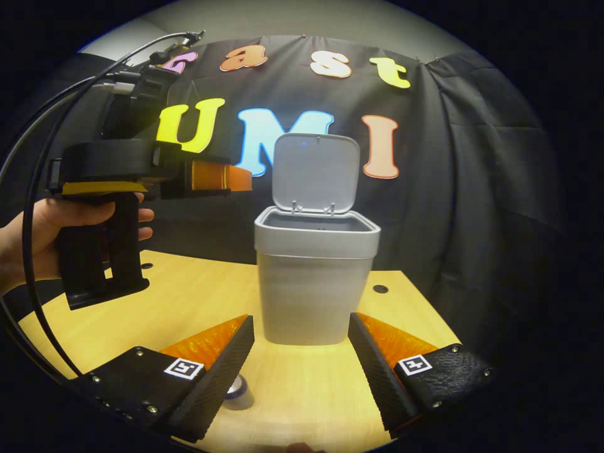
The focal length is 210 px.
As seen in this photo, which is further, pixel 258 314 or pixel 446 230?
pixel 446 230

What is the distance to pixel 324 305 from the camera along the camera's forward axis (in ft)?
1.043

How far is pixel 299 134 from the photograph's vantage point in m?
0.397

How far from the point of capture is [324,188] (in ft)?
1.441

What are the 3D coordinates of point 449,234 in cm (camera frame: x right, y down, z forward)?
(64.7, 3.7, 70.7)

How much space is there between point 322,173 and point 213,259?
1.755 ft

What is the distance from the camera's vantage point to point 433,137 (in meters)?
0.647

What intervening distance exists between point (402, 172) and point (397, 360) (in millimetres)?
762

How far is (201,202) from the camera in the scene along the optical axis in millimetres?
643

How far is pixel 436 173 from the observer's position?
67.8 cm

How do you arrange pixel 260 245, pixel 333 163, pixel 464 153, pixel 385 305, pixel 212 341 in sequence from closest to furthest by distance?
1. pixel 212 341
2. pixel 260 245
3. pixel 333 163
4. pixel 385 305
5. pixel 464 153

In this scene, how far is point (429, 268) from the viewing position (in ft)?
2.470

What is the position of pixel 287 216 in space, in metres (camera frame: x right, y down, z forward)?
(-0.031, -0.026, 0.444)

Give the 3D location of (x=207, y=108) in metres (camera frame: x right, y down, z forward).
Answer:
(-0.356, -0.506, 0.567)

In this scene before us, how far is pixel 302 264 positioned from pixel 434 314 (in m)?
0.472

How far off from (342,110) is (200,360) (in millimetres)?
808

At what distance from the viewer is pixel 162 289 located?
45.7 centimetres

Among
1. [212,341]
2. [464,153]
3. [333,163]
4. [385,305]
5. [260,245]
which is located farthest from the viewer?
[464,153]

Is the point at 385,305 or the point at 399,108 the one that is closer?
the point at 385,305

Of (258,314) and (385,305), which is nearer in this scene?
(258,314)

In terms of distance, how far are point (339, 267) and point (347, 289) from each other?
0.178 ft

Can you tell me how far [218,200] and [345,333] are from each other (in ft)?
1.957

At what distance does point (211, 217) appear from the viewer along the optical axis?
0.657 meters
